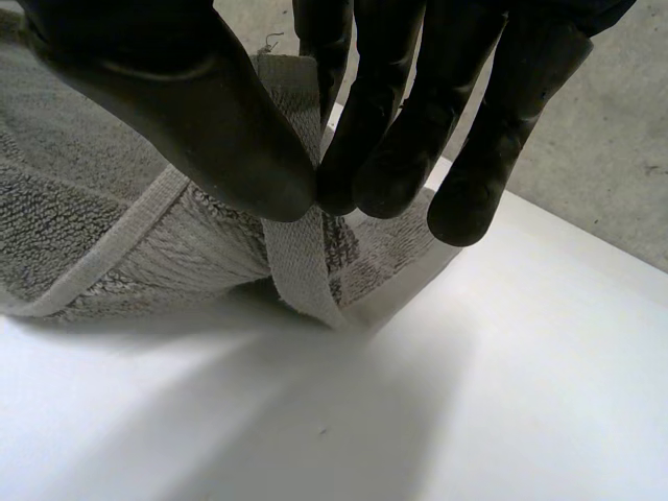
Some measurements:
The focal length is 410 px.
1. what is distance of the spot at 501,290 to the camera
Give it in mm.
Depth: 303 mm.
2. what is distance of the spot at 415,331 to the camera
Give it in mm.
Depth: 222 mm.
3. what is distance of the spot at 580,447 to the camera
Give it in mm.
Depth: 186 mm.
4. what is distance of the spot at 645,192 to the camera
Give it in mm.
Depth: 528 mm.
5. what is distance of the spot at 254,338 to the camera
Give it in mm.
Depth: 175 mm.
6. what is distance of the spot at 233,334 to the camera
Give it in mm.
Depth: 174 mm.
